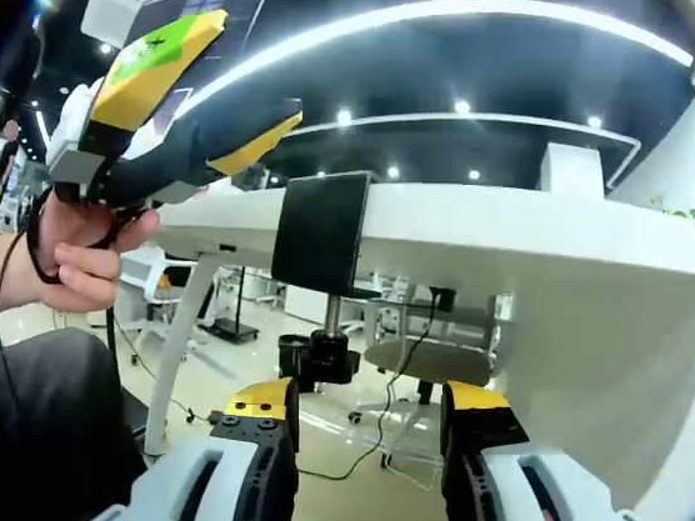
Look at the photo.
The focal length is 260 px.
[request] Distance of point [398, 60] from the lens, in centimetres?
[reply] 206.2 cm
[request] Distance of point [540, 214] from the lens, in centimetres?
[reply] 7.7 cm
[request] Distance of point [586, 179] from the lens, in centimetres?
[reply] 198.7 cm
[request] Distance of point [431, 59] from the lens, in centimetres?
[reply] 193.2 cm
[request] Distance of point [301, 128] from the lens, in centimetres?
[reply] 364.7 cm
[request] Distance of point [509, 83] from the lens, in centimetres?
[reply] 186.5 cm
